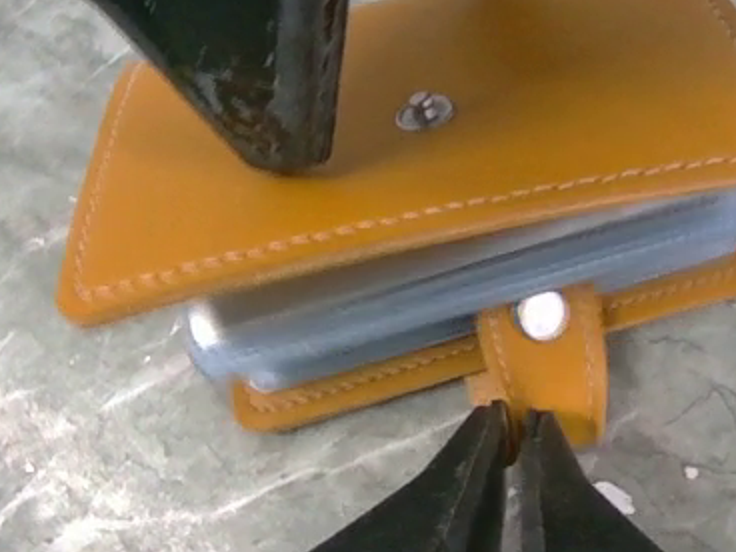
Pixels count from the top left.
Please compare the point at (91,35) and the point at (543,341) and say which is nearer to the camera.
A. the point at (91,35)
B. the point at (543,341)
B
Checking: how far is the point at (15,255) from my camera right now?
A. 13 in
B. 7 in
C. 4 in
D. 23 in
B
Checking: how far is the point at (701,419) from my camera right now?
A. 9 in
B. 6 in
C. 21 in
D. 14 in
B
